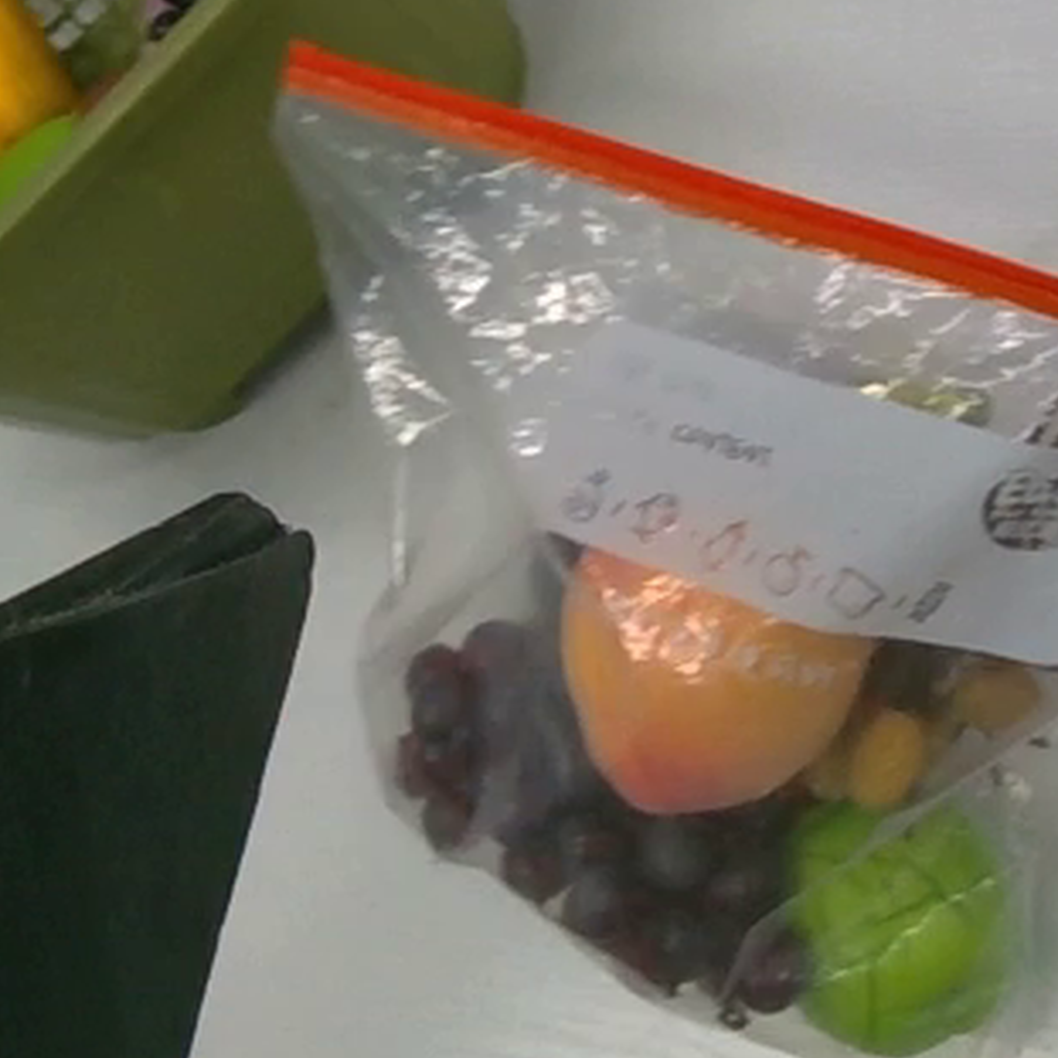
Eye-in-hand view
Edge to edge, how wide is the green fruit at (896,910)?
Answer:
about 5.4cm
What's the z-distance of the zipper from the camera?
Answer:
about 36.3cm
